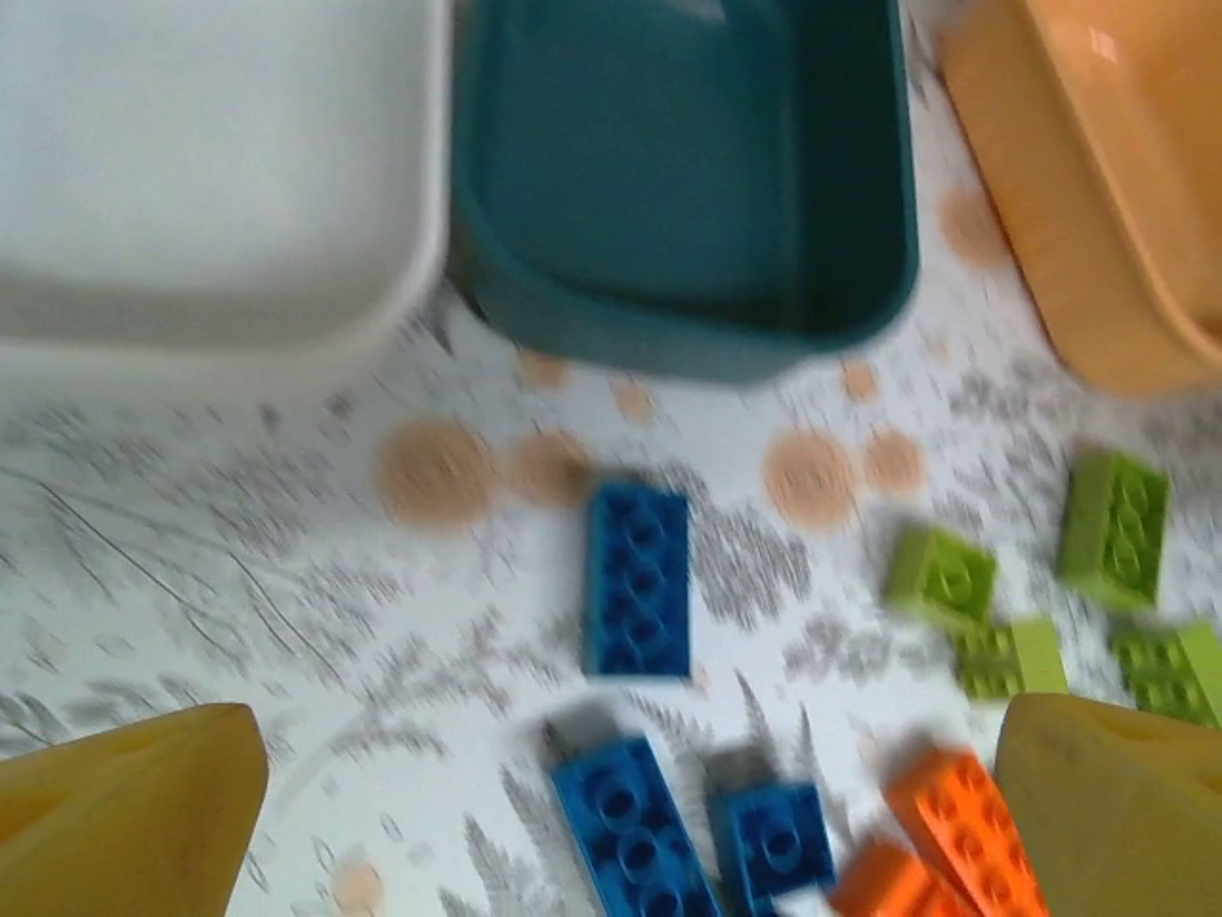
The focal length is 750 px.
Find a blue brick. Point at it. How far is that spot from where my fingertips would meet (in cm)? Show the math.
Where the fingertips would meet: at (631, 732), depth ≈ 9.4 cm
Blue brick: at (638, 625), depth ≈ 24.6 cm
Forward = object depth - fingertip depth = 24.6 - 9.4 = 15.2 cm
Right of the fingertips ≈ 0.5 cm
Down from the fingertips ≈ 2.0 cm
Total distance = sqrt(forward^2 + right^2 + down^2) = sqrt(15.2^2 + 0.5^2 + 2.0^2) = 15.3 cm
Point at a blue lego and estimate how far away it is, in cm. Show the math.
Pixel: (634, 841)
Edges: (587, 863), (680, 823)
Size in pixels = sqrt((680 - 587)^2 + (863 - 823)^2) = 101 px
Actual size ≈ 3.1 cm
Depth = focal length * actual size / size in pixels = 750 * 3.1 / 101 = 23.0 cm
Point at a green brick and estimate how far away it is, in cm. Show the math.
Pixel: (1117, 507)
Edges: (1103, 604), (1125, 455)
Size in pixels = sqrt((1125 - 1103)^2 + (604 - 455)^2) = 151 px
Actual size ≈ 6.6 cm
Depth = focal length * actual size / size in pixels = 750 * 6.6 / 151 = 32.8 cm
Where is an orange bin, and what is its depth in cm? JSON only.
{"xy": [1100, 256], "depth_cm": 31.6}
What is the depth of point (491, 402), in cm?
27.3
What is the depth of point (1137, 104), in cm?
42.4
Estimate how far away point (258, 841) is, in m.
0.21
